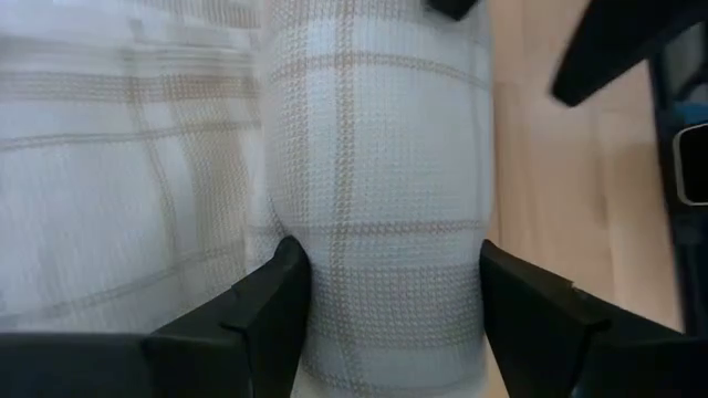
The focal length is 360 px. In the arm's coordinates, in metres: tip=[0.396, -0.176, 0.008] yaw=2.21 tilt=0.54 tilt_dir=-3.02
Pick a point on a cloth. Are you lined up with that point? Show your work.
Cloth: pixel (215, 132)
Where the gripper would land: (390, 266)
Offset right in the image ≈ -0.053 m
Offset up in the image ≈ 0.042 m
Image right, in the arm's axes = (cos(yaw), sin(yaw)) = (cos(2.21), sin(2.21)) = (-0.597, 0.803)
Image up, in the arm's axes = (-sin(yaw), cos(yaw)) = (-0.803, -0.597)
Move = offset right × image right + offset up × image up = -0.053 × (-0.597, 0.803) + 0.042 × (-0.803, -0.597) = (-0.002, -0.068) m
New position = tip + move = (0.396, -0.176) + (-0.002, -0.068) = (0.394, -0.244) m
Length of the move = √((-0.002)² + (-0.068)²) = 0.068 m
Lined up (within 0.02 m)? 0.068 ≥ 0.02, so no
